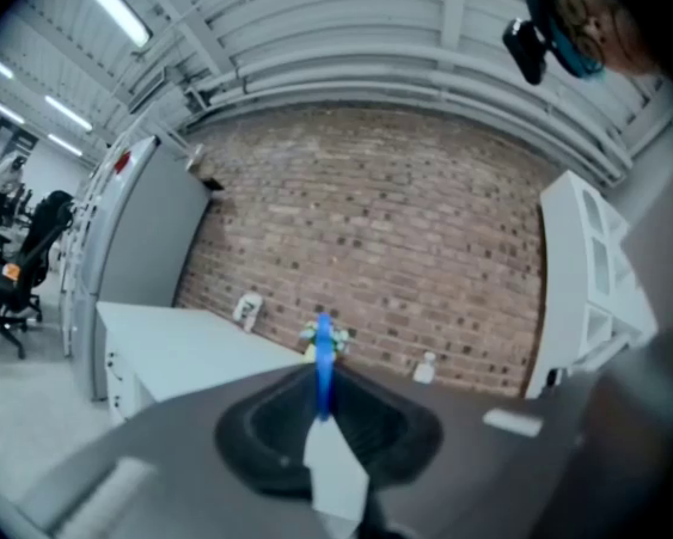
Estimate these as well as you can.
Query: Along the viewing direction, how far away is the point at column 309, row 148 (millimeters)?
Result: 1047 millimetres
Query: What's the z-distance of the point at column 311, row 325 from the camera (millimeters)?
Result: 700 millimetres
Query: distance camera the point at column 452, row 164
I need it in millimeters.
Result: 881 millimetres
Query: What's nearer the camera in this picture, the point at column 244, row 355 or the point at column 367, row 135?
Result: The point at column 244, row 355
